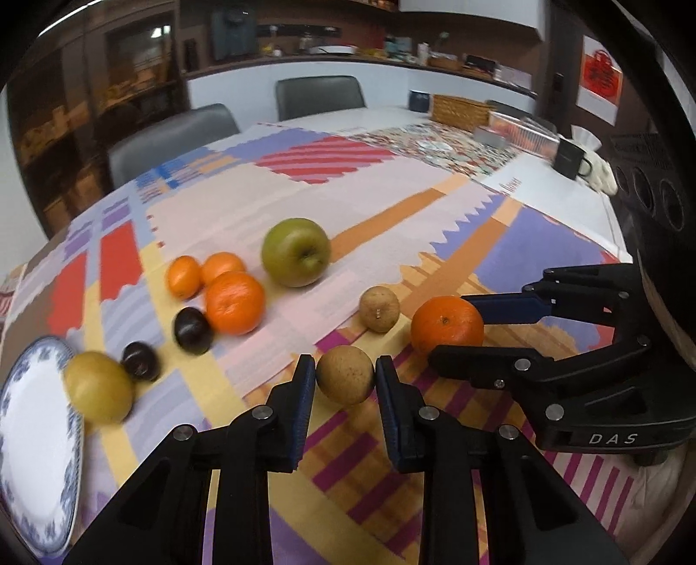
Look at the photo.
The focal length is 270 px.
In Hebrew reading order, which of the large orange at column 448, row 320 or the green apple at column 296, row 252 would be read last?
the green apple
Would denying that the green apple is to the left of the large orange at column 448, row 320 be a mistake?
yes
